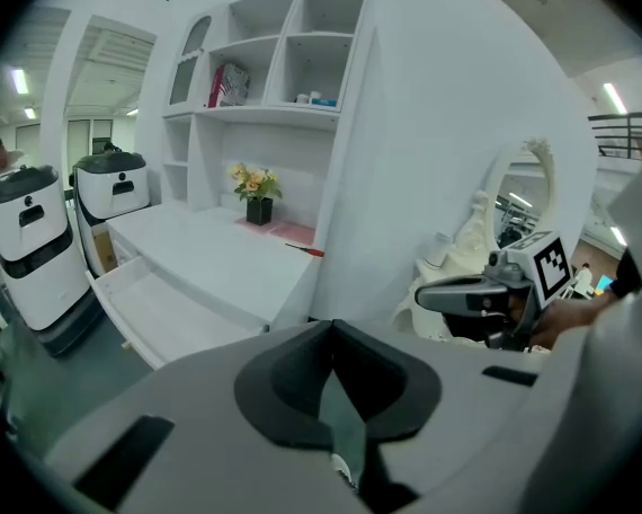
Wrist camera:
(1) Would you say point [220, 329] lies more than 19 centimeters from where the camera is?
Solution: yes
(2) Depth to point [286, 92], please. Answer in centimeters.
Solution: 52.7
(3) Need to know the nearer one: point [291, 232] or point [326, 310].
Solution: point [291, 232]
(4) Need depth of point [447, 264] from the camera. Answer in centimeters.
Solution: 71.7
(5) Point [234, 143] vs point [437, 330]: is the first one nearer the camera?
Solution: no
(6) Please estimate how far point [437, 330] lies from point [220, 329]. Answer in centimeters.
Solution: 71.1
